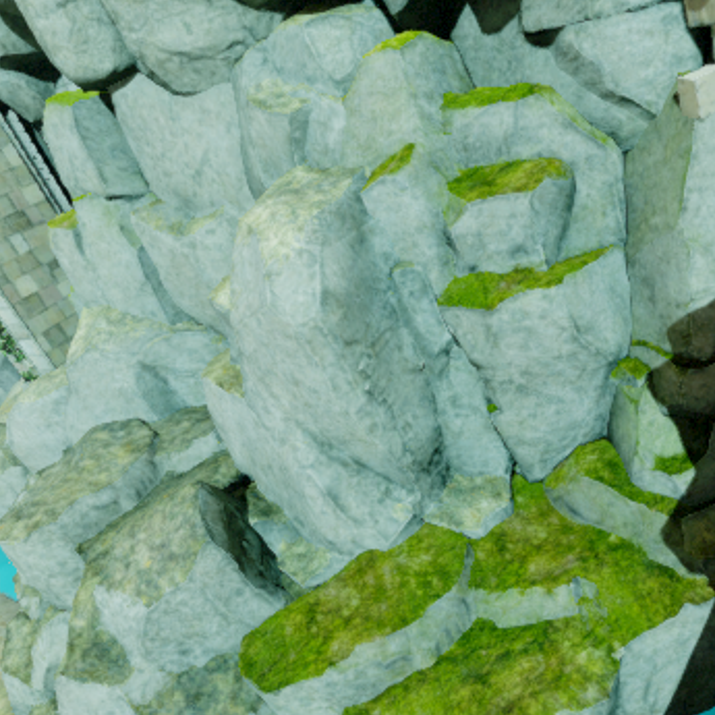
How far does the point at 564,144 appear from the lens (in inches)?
341

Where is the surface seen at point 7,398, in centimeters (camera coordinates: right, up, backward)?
(-1382, -168, -2909)

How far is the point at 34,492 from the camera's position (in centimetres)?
1385

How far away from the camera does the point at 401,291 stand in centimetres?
955

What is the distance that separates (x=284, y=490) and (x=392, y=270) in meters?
3.83

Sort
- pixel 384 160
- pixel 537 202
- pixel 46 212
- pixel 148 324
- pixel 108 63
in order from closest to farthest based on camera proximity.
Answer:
pixel 537 202, pixel 384 160, pixel 108 63, pixel 148 324, pixel 46 212

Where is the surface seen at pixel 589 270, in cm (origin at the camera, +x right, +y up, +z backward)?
(313, 116, -852)

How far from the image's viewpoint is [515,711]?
781 centimetres

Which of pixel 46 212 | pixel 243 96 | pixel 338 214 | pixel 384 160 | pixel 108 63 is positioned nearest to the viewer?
pixel 338 214

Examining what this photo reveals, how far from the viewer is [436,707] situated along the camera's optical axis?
27.5 feet

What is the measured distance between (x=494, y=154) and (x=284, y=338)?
3.88 meters

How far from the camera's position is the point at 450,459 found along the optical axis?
10414mm

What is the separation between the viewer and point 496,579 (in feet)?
30.0

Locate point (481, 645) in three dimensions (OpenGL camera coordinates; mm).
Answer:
(1724, -3921, -8863)

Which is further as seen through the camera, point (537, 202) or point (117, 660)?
point (117, 660)

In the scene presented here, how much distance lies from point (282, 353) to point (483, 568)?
4157 millimetres

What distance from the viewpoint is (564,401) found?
935 cm

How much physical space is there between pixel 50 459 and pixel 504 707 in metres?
12.1

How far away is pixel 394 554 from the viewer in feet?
31.7

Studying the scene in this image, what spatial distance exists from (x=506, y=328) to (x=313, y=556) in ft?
15.2

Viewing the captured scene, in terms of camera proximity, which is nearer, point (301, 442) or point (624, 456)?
point (624, 456)

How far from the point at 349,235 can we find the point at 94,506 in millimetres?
6680
